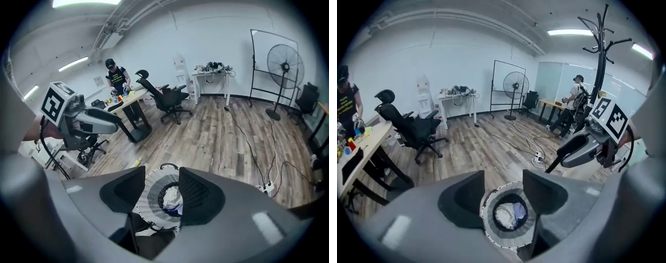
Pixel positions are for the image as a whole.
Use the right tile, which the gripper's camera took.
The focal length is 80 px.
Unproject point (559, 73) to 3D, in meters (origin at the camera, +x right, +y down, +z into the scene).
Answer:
(2.060, -2.134, 2.013)

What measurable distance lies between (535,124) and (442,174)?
8.157 ft

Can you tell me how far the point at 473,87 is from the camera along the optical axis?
198.1 centimetres

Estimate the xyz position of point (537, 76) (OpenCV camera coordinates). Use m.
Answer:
(1.538, -2.417, 2.712)

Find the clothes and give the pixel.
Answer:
[509, 215]

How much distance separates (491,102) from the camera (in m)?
2.273

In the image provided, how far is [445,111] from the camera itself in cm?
185.8

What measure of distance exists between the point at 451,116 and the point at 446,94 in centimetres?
79.7

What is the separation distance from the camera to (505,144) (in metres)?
1.387

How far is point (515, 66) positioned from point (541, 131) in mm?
2147

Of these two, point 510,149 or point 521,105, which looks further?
point 521,105

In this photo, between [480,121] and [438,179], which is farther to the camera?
[480,121]

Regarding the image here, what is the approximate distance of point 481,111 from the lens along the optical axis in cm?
251.6

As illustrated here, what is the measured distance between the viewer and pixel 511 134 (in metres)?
1.696

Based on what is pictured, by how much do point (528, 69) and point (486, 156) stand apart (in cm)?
350.6

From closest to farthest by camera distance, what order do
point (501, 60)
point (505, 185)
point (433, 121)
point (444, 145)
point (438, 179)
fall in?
point (505, 185), point (438, 179), point (433, 121), point (444, 145), point (501, 60)

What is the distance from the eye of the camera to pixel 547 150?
4.421ft

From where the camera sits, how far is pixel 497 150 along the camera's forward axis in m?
1.240
